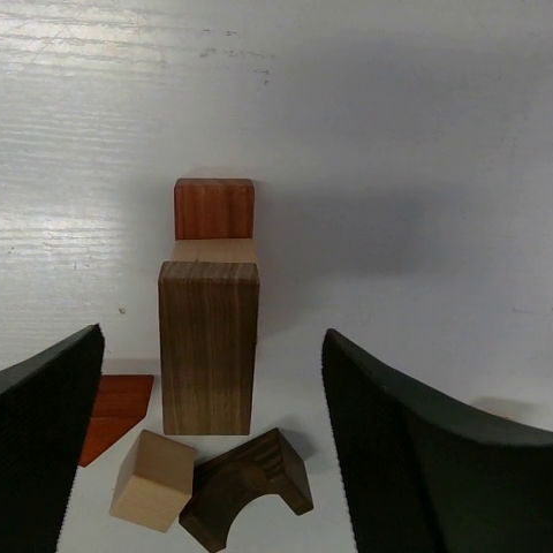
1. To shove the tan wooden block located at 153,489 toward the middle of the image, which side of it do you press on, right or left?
left
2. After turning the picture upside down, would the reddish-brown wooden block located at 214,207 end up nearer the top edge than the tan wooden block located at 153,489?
no
